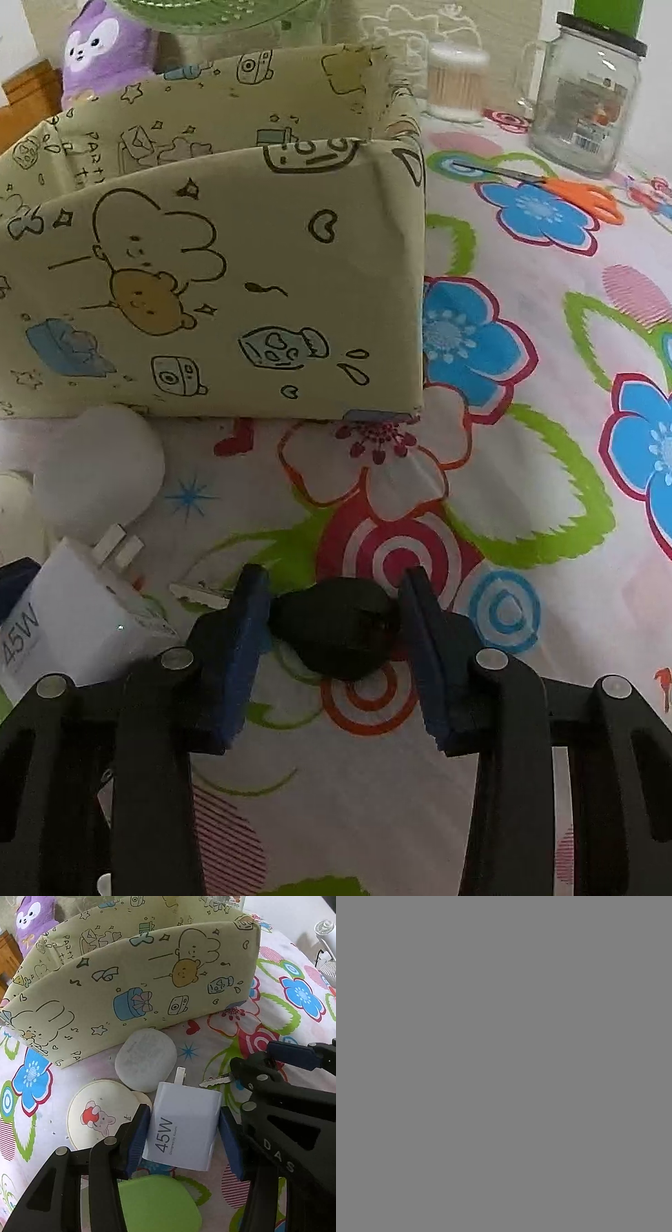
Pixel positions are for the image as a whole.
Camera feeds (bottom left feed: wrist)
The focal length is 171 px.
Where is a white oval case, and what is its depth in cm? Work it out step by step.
Position in the image: (145, 1063)
Endpoints: (128, 1087), (163, 1032)
Apparent size = √((163 - 128)² + (1087 - 1032)²) = 65 px
Physical size ≈ 5.3 cm
Depth = focal length · physical size / apparent size = 171 · 5.3 / 65 = 13.9 cm
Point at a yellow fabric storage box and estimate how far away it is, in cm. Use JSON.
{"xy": [131, 987], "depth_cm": 9.6}
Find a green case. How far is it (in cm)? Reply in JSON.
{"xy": [156, 1202], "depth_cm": 10.0}
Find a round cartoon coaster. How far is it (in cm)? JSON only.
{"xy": [98, 1118], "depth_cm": 12.3}
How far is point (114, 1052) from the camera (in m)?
0.152
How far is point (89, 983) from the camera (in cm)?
7.9
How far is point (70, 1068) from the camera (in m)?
0.146
